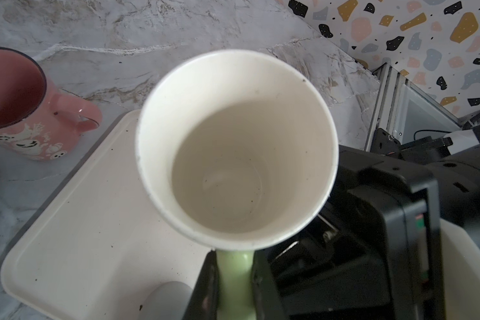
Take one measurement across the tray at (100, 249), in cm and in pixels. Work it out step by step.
True size ~ 18.6 cm
Edge pixels: (60, 190), (167, 281)
Size in pixels = sqrt((167 - 60)**2 + (281 - 190)**2) = 140 px
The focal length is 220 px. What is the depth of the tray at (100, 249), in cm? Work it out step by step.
Distance = focal length * true size / size in pixels = 220 * 18.6 / 140 = 29.2 cm
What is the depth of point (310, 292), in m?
0.092
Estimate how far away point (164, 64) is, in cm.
40.7
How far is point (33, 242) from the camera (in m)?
0.276
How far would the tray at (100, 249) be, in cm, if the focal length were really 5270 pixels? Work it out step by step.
Distance = focal length * true size / size in pixels = 5270 * 18.6 / 140 = 700.2 cm
